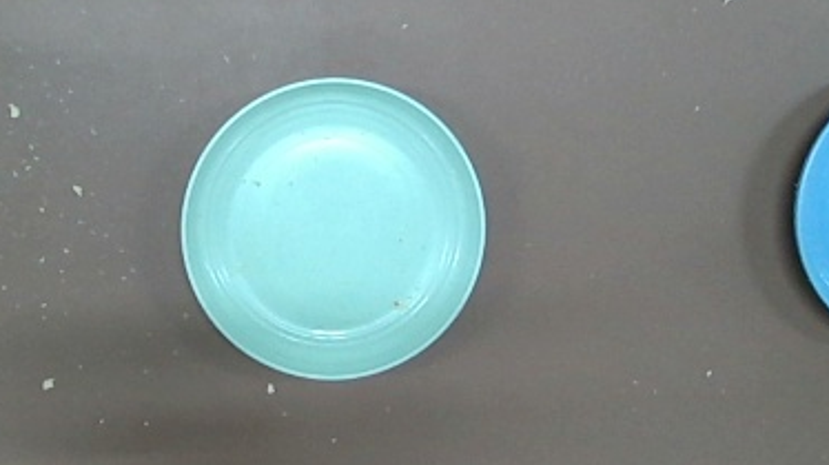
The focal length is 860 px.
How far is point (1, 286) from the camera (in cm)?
57.7
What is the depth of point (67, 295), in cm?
58.0
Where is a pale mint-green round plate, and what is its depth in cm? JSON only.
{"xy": [335, 211], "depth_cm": 57.8}
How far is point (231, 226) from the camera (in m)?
0.575
